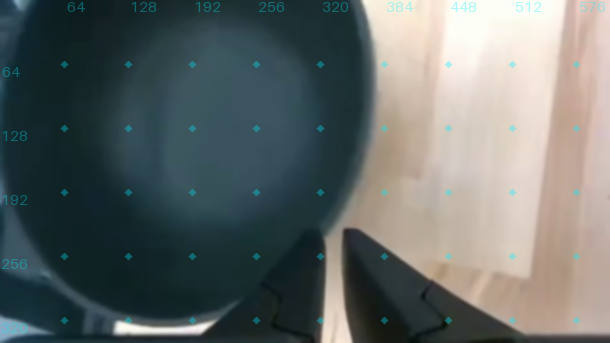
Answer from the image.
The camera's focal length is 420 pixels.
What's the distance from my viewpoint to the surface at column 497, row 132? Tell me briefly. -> Maybe 0.172 meters.
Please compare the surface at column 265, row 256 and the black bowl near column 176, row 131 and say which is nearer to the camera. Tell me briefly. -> The surface at column 265, row 256, by the look of it.
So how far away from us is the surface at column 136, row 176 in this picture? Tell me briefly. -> About 0.196 meters.
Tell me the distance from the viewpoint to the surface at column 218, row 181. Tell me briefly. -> 0.189 meters, roughly.
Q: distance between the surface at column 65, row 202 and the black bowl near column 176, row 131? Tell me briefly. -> Somewhere around 0.056 meters.
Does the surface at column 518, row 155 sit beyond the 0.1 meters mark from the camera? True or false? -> true
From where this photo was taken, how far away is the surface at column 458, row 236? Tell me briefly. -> The camera is 0.174 meters from the surface at column 458, row 236.
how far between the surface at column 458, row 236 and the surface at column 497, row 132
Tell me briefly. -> Roughly 0.045 meters.
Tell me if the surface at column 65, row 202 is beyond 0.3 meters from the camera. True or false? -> false
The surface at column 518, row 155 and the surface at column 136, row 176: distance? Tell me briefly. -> Somewhere around 0.166 meters.
